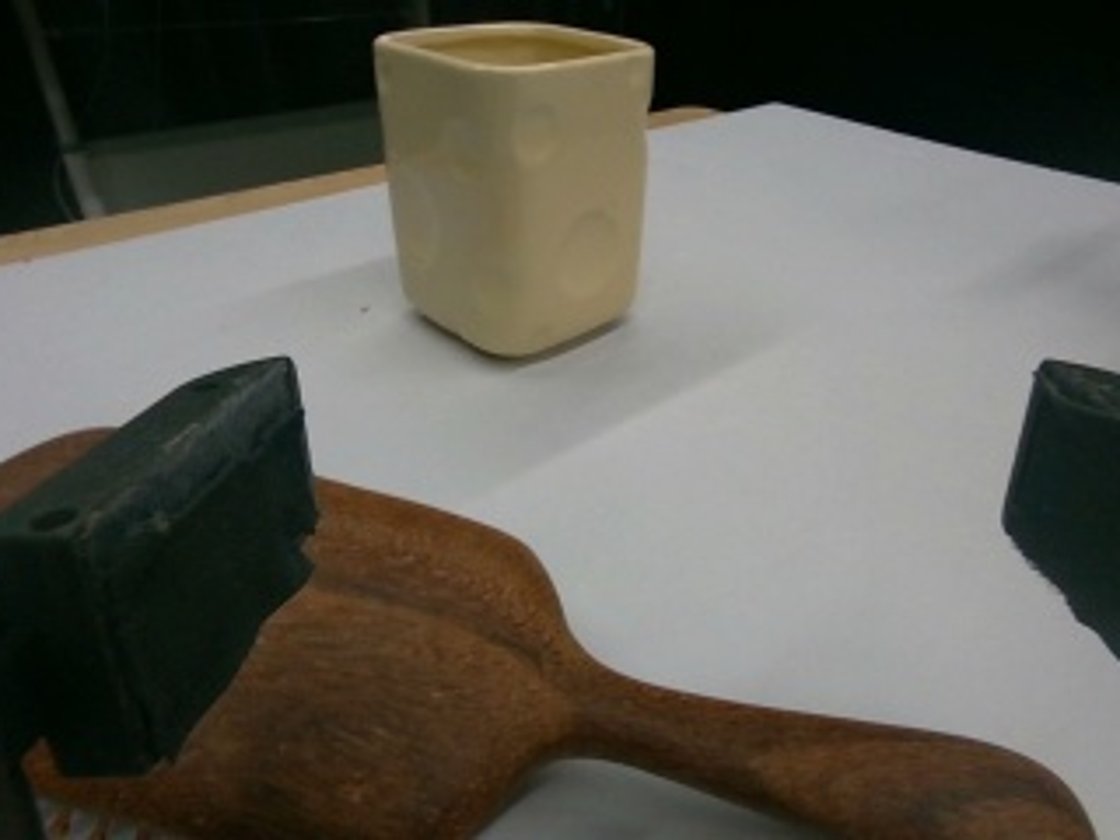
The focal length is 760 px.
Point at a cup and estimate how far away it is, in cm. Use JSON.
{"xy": [512, 183], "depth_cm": 25.4}
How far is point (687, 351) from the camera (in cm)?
31.7
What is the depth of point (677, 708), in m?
0.146
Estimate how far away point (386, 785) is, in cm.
12.8
